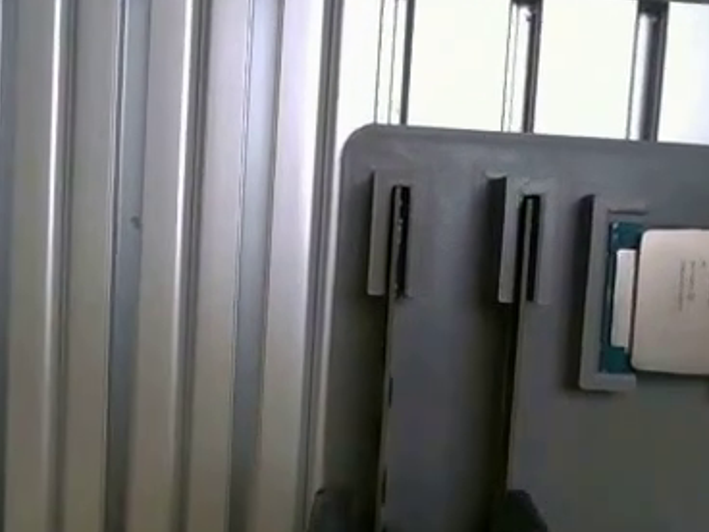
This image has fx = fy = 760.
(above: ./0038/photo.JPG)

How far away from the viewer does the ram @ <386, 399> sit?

22.9cm

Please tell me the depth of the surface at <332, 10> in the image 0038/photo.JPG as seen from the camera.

23.6cm

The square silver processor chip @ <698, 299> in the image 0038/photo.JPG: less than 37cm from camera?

yes

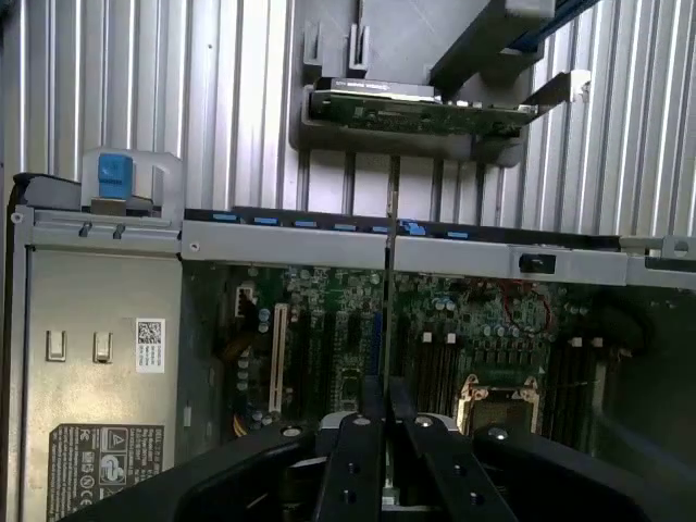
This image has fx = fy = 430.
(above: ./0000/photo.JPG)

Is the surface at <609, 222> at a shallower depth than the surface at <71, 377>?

no

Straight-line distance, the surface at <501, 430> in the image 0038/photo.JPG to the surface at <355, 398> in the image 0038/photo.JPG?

4.6cm

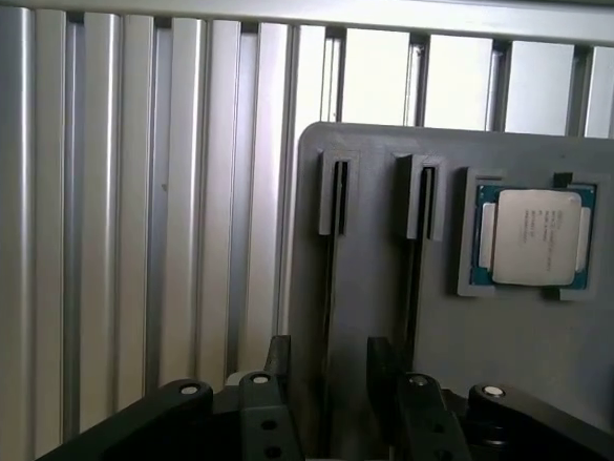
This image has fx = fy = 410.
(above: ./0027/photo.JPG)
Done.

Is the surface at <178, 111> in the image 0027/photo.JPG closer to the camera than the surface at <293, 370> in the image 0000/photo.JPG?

yes

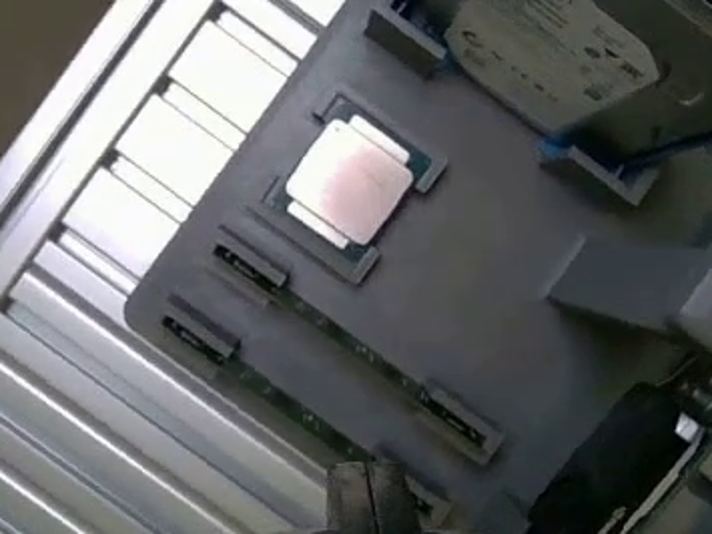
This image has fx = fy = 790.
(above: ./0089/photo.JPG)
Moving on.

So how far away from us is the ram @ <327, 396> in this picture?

34.2cm

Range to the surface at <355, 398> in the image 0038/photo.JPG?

23.6cm

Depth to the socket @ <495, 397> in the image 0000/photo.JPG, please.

37.5cm

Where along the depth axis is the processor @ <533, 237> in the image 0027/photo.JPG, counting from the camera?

18.2cm

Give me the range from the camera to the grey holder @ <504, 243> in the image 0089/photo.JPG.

34.4cm

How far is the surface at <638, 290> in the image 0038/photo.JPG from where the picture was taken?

21.9cm

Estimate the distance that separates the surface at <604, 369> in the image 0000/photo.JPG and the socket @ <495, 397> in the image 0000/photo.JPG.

10.4cm

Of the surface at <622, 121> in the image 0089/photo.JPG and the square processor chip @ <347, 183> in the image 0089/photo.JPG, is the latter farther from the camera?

yes

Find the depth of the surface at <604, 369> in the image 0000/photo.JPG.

38.2cm

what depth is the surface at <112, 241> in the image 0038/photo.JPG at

23.7cm

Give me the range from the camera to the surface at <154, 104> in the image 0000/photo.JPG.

34.5cm

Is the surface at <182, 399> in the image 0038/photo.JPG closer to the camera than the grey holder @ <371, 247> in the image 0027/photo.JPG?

no

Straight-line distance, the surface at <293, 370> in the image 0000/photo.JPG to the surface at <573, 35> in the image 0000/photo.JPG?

39.3cm

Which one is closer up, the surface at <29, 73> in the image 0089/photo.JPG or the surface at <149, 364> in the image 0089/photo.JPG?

the surface at <149, 364> in the image 0089/photo.JPG

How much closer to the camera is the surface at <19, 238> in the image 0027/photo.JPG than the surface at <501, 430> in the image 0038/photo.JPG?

3.8cm

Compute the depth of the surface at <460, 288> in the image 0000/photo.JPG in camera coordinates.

36.7cm

